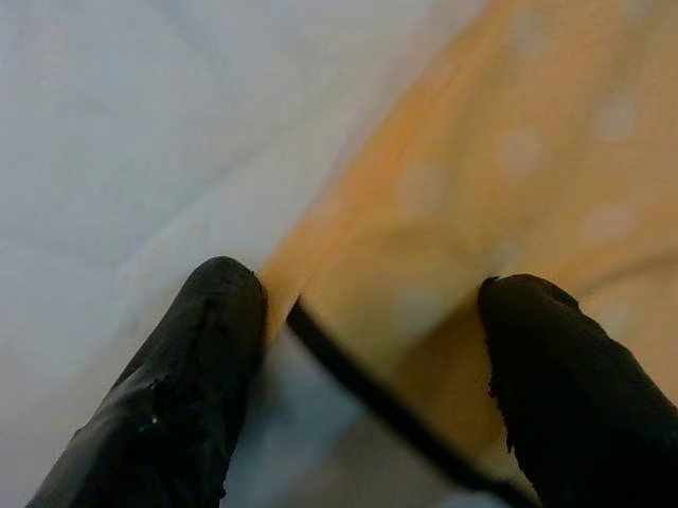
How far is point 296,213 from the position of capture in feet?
0.34

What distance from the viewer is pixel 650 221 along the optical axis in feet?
0.32

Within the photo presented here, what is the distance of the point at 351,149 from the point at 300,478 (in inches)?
3.00

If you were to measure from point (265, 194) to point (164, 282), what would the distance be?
32 mm

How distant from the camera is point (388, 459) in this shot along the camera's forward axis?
0.310 feet

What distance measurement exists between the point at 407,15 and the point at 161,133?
2.64 inches

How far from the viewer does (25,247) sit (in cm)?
9.4

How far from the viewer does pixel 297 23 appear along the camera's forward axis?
4.29 inches

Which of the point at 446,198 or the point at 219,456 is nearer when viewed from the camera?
the point at 219,456

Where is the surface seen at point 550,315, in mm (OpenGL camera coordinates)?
(38, -12, -77)

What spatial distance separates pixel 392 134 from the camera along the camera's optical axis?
10.0 centimetres

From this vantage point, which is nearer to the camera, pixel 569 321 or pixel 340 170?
pixel 569 321

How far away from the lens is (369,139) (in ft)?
0.34

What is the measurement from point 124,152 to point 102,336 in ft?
0.14

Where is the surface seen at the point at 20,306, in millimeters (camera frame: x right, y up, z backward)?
(-69, -12, -92)

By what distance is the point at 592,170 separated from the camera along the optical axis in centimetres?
9.9

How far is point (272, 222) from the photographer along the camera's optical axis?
4.07 inches

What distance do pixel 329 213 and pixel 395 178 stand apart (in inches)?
0.65

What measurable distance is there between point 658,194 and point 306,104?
0.278ft

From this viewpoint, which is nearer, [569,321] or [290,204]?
[569,321]

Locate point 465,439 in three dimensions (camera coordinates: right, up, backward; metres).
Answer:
(0.028, -0.041, -0.094)
